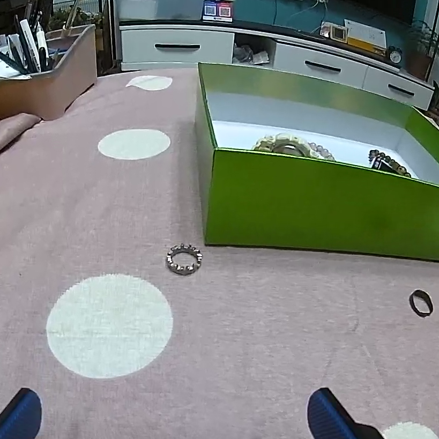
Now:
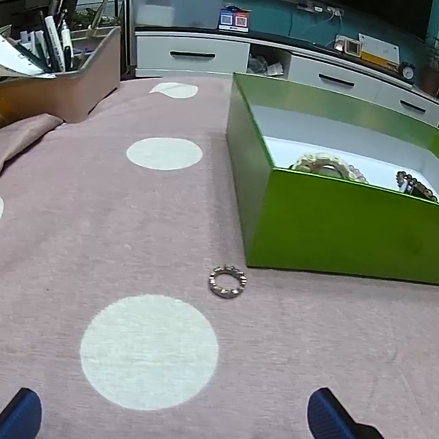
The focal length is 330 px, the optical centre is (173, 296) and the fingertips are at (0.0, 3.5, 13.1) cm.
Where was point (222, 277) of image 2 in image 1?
[180, 255]
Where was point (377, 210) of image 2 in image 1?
[340, 186]
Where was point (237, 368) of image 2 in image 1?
[190, 339]
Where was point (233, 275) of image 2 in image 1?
[190, 253]
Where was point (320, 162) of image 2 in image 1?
[280, 143]
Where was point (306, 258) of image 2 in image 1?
[265, 235]
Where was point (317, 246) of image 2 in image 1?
[271, 222]
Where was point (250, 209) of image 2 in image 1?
[205, 191]
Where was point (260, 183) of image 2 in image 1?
[208, 165]
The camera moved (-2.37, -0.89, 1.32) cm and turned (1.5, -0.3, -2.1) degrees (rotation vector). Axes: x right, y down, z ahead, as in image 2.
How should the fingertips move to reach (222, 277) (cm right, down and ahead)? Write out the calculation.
In image 1: (180, 255)
Lens distortion: small
Corrected for the turn = (180, 255) rotated by (-1.5, 0.3, 2.1) degrees = (183, 264)
Parallax in x = 183 − 222 = -39 px
Pixels from centre = 183 − 173 = 10 px
Depth = (focal length × move right − pixels from centre × move ahead) / parallax = (330 × (-2.37) − 10 × 1.32) / (-39) = (-782.1 − 13.2) / (-39) = -795.3 / (-39) = 20.4 cm
Right of the camera = (x − centre x) × depth / focal length = (222 − 173) × 20.4 / 330 = 3.0 cm
Down from the camera = (y − centre y) × depth / focal length = (277 − 296) × 20.4 / 330 = -1.2 cm
From the fingertips = (right, down, depth) − fingertips = (3.0, -1.2, 20.4) − (0.0, 3.5, 13.1) = (3.0, -4.7, 7.3) cm
Between the fingers? no
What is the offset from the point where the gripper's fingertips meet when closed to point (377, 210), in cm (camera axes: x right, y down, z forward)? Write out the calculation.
In image 1: (340, 186)
Lens distortion: too large to triangulate
Depth ≈ 15.9 cm
Right of the camera ≈ 11.8 cm
Down from the camera ≈ -4.9 cm
From the fingertips = (right, down, depth) − fingertips = (11.8, -4.9, 15.9) − (0.0, 3.5, 13.1) = (11.8, -8.4, 2.8) cm
Between the fingers? no
